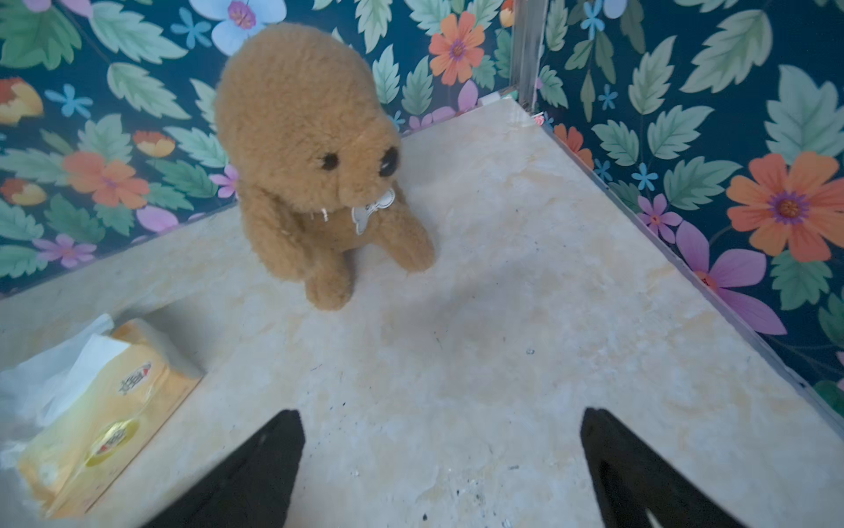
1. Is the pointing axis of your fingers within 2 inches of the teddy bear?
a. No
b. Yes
a
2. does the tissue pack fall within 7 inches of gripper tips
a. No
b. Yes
a
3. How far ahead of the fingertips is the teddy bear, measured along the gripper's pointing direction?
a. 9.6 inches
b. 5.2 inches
b
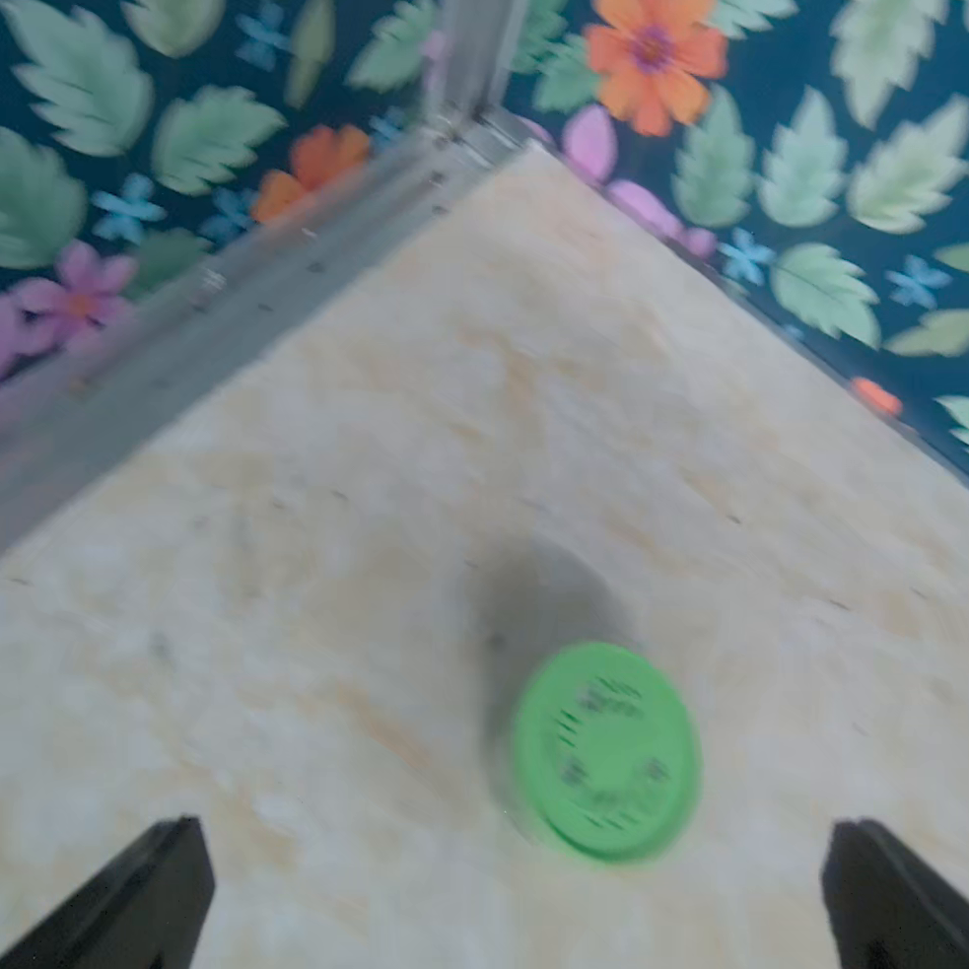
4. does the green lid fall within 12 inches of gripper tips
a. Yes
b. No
a
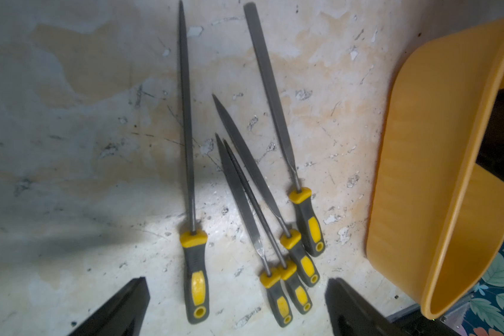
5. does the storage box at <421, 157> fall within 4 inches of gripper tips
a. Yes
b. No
b
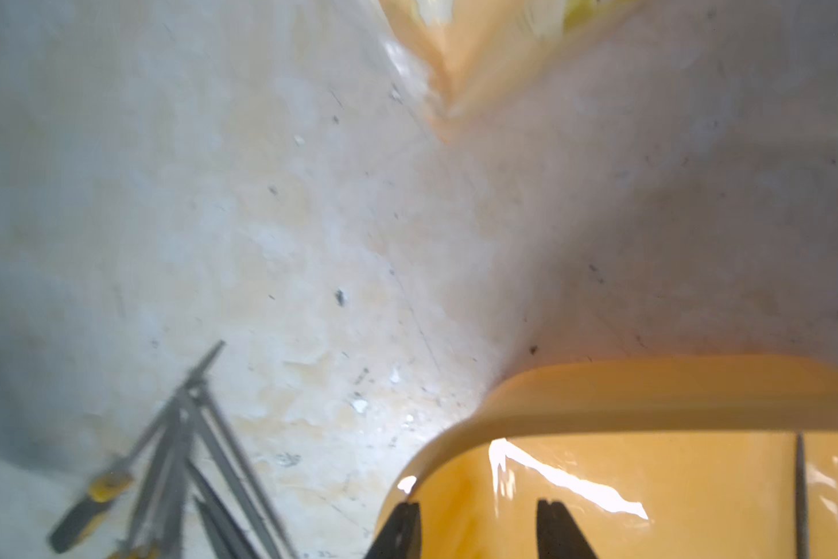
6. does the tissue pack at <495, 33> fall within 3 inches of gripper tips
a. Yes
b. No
b
